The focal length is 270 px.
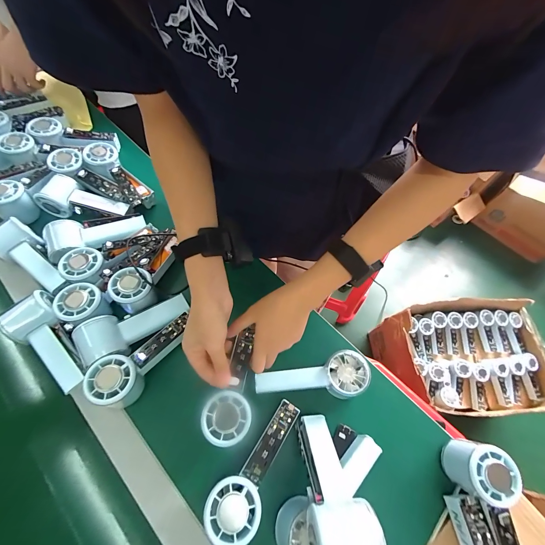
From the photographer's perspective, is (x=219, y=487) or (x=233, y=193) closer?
(x=219, y=487)

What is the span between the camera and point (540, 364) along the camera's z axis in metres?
0.917

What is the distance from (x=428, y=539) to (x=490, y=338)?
86.7 cm

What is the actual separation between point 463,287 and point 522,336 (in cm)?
71.0

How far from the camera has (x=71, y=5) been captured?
22.4 centimetres

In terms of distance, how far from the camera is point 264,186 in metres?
0.362

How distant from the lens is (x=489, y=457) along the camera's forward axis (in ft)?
1.019

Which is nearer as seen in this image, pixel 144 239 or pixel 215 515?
pixel 215 515

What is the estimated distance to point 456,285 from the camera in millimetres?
1630

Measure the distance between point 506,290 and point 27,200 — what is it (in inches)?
77.16

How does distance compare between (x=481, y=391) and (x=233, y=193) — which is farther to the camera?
(x=481, y=391)

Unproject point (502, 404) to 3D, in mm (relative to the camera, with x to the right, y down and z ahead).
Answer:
(754, 434, 879)

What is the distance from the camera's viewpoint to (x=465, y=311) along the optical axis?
0.976 m

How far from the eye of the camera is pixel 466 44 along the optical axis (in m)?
0.166

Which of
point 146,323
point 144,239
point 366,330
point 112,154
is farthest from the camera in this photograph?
point 366,330

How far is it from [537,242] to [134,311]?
1.733 metres

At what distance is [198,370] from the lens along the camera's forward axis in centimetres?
34.7

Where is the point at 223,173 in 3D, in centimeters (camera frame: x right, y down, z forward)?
(-6.3, -12.7, 34.5)

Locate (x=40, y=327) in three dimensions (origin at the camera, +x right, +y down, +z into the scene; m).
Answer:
(-0.319, 0.076, 0.368)

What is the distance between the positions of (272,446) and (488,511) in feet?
0.829

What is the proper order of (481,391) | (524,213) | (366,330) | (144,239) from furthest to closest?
(524,213)
(366,330)
(481,391)
(144,239)

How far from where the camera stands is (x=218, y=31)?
0.585 feet

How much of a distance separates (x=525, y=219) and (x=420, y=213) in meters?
1.518
